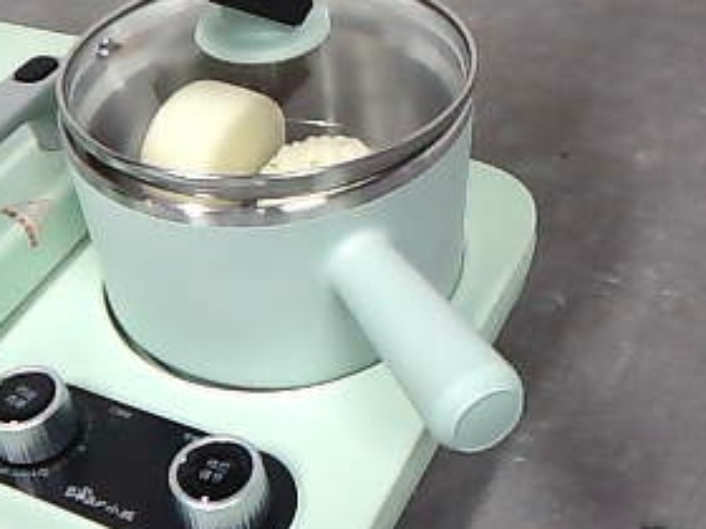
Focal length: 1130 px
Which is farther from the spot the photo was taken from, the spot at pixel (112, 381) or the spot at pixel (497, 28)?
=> Of the spot at pixel (112, 381) and the spot at pixel (497, 28), the camera is farther from the spot at pixel (497, 28).
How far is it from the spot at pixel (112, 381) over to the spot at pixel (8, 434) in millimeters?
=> The distance separating the spot at pixel (112, 381) and the spot at pixel (8, 434) is roughly 52 mm.
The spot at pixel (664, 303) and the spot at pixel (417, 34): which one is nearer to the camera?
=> Between the spot at pixel (664, 303) and the spot at pixel (417, 34), the one closer to the camera is the spot at pixel (417, 34).
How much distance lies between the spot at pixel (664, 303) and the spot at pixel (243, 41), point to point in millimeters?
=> The vector from the spot at pixel (664, 303) to the spot at pixel (243, 41) has a length of 223 mm.
